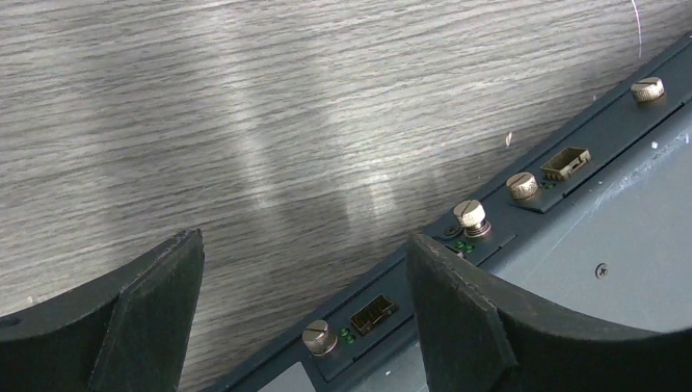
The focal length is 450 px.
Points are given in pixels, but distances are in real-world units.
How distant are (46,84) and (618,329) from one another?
0.15 meters

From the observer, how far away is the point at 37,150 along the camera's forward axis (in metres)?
0.13

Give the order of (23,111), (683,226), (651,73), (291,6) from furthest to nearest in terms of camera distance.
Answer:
(651,73) > (683,226) > (291,6) > (23,111)

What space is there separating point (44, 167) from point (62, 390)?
0.10 meters

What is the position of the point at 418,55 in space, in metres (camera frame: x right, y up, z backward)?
(0.027, 0.054, -0.173)

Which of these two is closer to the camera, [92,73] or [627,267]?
[92,73]

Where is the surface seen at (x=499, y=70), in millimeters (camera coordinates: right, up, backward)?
(62, 51, -187)

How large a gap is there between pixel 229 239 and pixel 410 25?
0.342ft

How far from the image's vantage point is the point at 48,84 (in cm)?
13.0

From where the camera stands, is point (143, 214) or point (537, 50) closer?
point (143, 214)

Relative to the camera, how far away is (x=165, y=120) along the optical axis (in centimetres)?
14.4

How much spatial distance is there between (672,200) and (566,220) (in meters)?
0.05

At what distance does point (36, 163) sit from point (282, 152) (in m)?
0.08

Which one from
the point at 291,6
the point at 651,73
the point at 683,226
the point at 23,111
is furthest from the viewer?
the point at 651,73

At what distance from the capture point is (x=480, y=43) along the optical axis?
182mm

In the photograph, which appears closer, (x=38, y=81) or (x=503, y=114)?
(x=38, y=81)

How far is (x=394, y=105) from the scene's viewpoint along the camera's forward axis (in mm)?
173

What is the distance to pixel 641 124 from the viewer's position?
17.6 centimetres

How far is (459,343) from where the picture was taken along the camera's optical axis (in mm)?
99

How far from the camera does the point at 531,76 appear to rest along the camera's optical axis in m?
0.19

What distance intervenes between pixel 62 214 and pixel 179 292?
53 millimetres

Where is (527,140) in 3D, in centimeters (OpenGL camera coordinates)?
(7.7, 2.4, -19.8)

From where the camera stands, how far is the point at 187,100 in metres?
0.14
